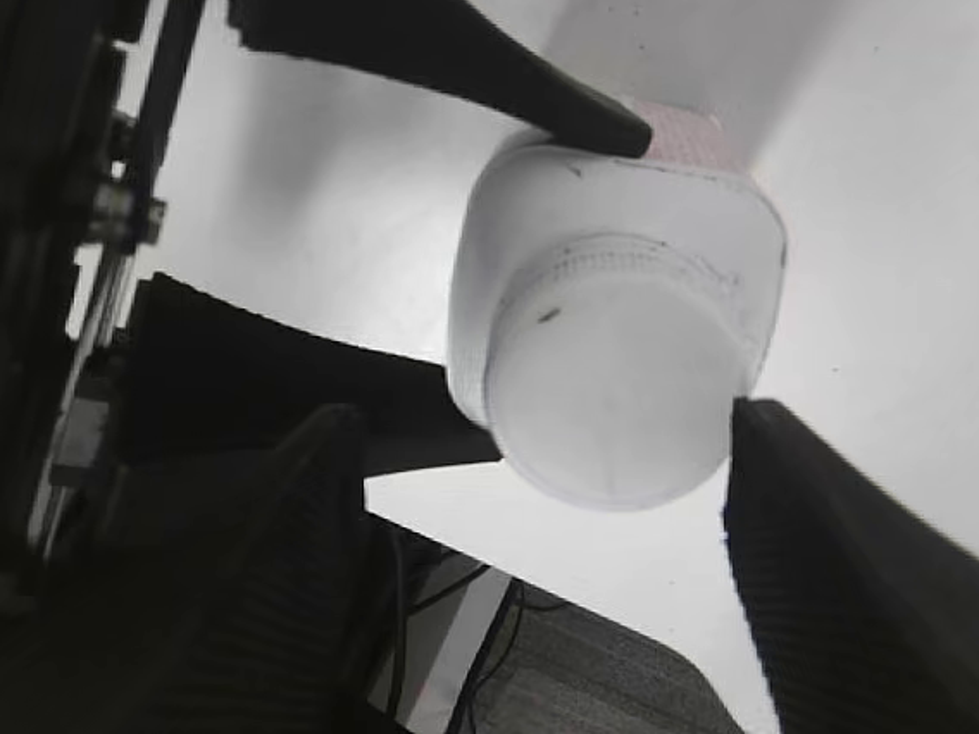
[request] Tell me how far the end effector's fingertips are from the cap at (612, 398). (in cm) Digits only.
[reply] 1.4
